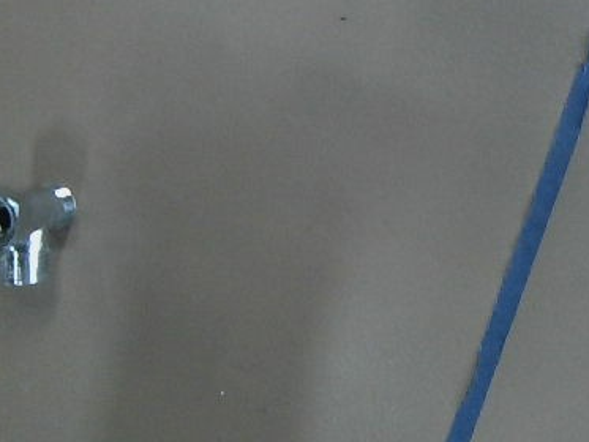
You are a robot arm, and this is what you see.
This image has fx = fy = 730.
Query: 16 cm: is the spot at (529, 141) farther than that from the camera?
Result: Yep.
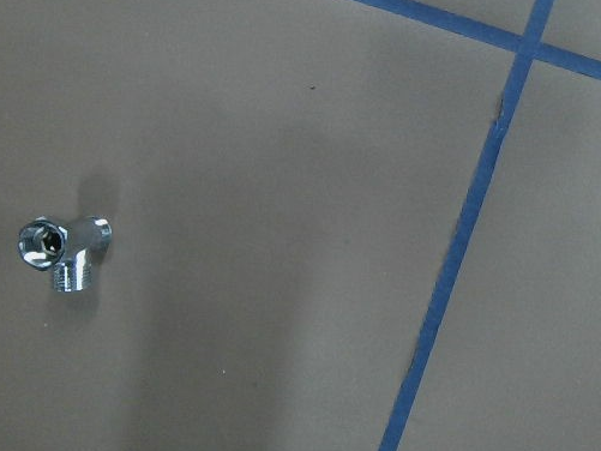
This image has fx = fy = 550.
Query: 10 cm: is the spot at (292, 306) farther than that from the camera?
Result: Yep.
